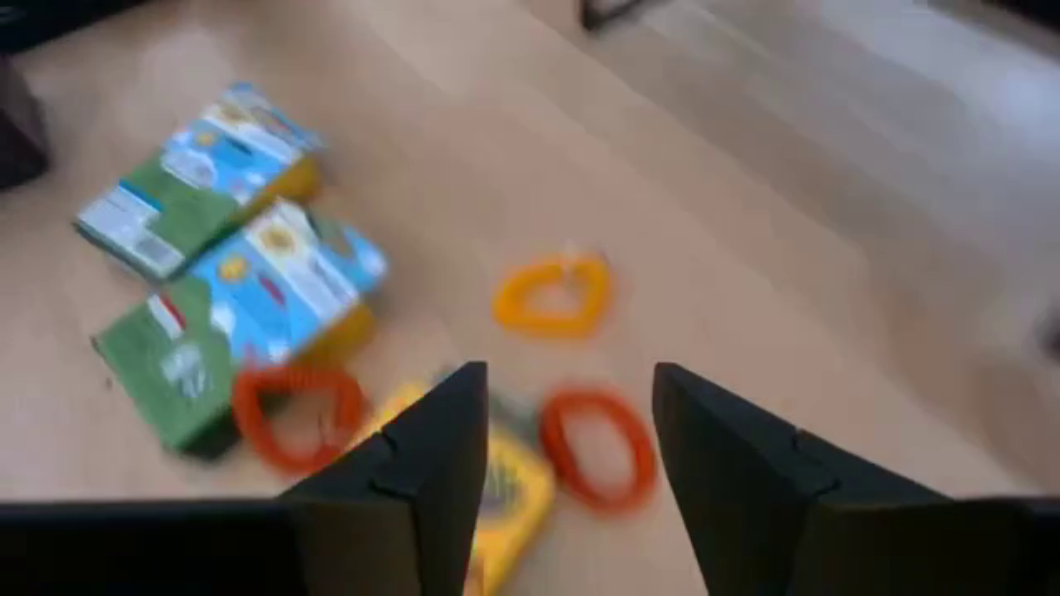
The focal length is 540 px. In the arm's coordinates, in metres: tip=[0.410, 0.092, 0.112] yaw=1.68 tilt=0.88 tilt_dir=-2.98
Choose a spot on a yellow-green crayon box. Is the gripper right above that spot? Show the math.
Yellow-green crayon box: pixel (234, 163)
Where the gripper would land: (574, 493)
Offset right in the picture ~ -0.172 m
Offset up in the picture ~ 0.161 m
Picture right, in the arm's axes = (cos(yaw), sin(yaw)) = (cos(1.68), sin(1.68)) = (-0.109, 0.994)
Picture up, in the arm's axes = (-sin(yaw), cos(yaw)) = (-0.994, -0.109)
Move = offset right * picture right + offset up * picture up = -0.172 * (-0.109, 0.994) + 0.161 * (-0.994, -0.109) = (-0.141, -0.189) m
New position = tip + move = (0.410, 0.092) + (-0.141, -0.189) = (0.269, -0.097) m
Length of the move = sqrt((-0.141)**2 + (-0.189)**2) = 0.236 m
Lined up (within 0.02 m)? 0.236 >= 0.02, so no
